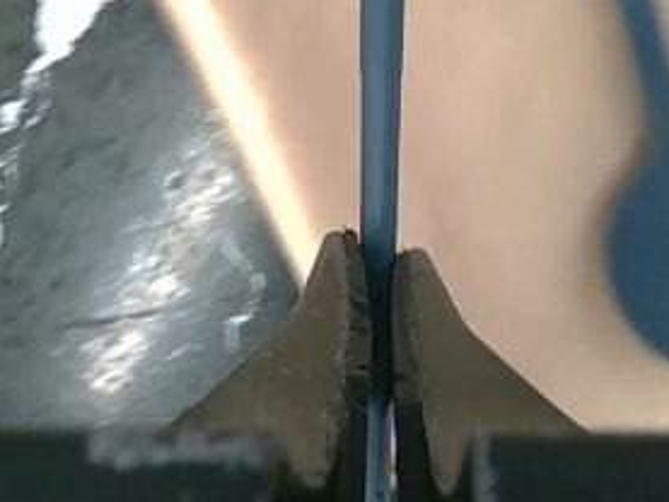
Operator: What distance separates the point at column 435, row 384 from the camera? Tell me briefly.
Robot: I'd say 90 mm.
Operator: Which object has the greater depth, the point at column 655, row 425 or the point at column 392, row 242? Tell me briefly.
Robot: The point at column 655, row 425, by depth.
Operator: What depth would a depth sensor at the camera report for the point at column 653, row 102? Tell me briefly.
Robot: It's 183 mm away.
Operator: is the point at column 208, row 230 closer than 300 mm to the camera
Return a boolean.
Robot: true
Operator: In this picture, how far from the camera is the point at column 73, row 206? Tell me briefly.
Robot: I'd estimate 197 mm.
